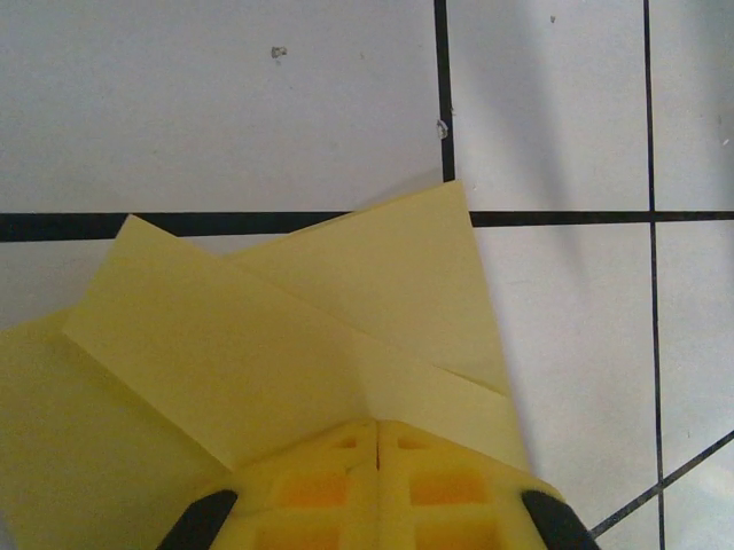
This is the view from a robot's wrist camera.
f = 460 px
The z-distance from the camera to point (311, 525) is 59 mm.
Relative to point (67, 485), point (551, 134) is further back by 63 mm.
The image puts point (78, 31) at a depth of 66 mm.
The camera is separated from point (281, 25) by 84 mm.
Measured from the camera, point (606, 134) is 145 mm away.
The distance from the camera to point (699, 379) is 185 mm.
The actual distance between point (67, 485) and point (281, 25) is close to 84 mm.
